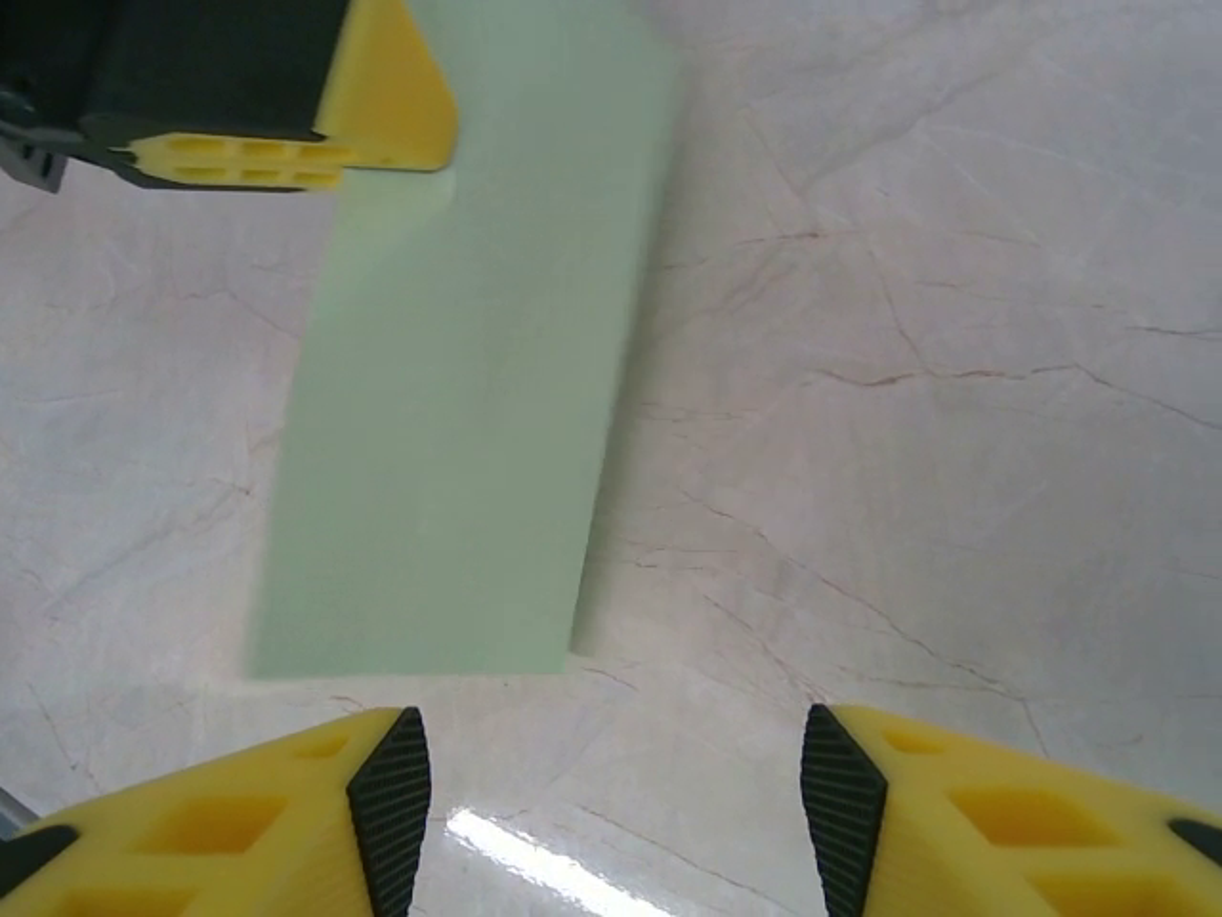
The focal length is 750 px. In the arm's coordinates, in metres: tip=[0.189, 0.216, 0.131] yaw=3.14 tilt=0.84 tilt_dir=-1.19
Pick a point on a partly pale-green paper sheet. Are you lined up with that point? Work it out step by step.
Partly pale-green paper sheet: pixel (455, 383)
Spot straight below the gripper: (791, 716)
Offset right in the image ≈ -0.057 m
Offset up in the image ≈ 0.077 m
Image right, in the arm's axes = (cos(yaw), sin(yaw)) = (cos(3.14), sin(3.14)) = (-1.000, 0.002)
Image up, in the arm's axes = (-sin(yaw), cos(yaw)) = (-0.002, -1.000)
Move = offset right · image right + offset up · image up = -0.057 · (-1.000, 0.002) + 0.077 · (-0.002, -1.000) = (0.057, -0.077) m
Goal = tip + move = (0.189, 0.216) + (0.057, -0.077) = (0.246, 0.139) m
Length of the move = √(0.057² + (-0.077)²) = 0.096 m
Lined up (within 0.02 m)? 0.096 ≥ 0.02, so no
